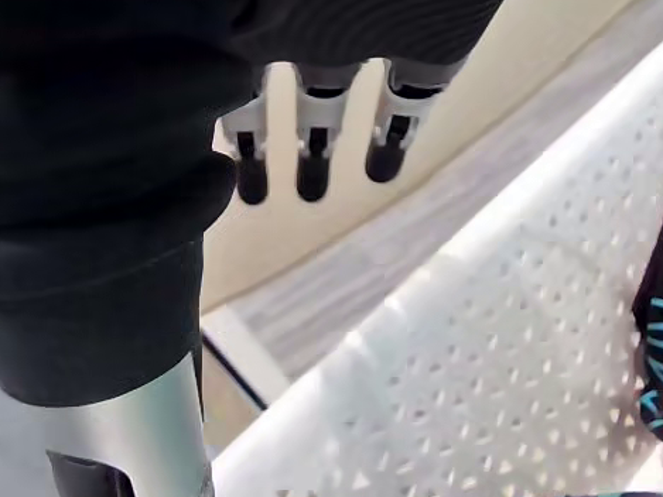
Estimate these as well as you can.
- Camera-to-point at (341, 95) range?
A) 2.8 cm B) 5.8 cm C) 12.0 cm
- C)
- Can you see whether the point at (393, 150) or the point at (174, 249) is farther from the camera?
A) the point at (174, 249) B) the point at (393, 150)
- B)
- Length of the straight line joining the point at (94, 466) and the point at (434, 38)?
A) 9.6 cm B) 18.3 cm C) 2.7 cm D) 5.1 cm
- A)
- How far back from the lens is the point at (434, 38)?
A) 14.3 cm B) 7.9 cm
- B)
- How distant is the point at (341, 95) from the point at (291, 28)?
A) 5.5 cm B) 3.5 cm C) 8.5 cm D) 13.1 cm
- A)
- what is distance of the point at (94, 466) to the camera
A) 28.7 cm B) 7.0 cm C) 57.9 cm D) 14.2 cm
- B)
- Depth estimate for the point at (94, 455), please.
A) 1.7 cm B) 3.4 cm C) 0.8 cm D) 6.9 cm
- D)
